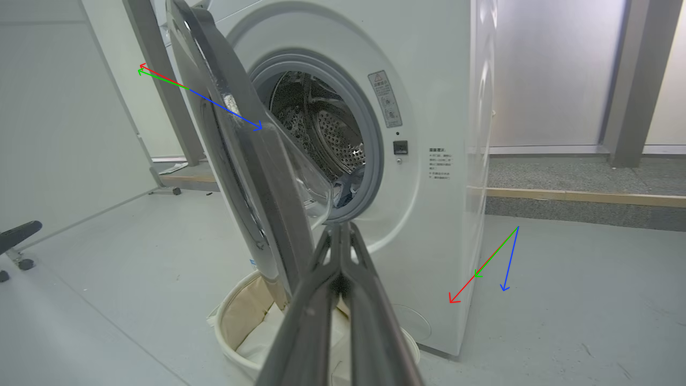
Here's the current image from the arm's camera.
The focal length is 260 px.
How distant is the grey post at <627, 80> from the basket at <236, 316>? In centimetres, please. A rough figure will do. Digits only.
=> 141
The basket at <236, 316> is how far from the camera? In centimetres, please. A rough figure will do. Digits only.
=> 60
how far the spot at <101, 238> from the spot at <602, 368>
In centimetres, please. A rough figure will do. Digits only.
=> 222
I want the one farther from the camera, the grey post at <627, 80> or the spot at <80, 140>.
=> spot at <80, 140>
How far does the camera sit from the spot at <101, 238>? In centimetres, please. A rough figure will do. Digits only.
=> 153
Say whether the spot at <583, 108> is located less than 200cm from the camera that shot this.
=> yes
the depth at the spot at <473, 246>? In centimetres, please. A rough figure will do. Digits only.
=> 56
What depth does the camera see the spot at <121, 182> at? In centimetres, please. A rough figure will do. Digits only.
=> 189
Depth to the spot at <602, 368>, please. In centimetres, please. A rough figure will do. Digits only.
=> 50
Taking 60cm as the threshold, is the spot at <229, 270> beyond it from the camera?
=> yes
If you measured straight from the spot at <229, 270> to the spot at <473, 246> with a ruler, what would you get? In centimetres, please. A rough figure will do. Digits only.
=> 87
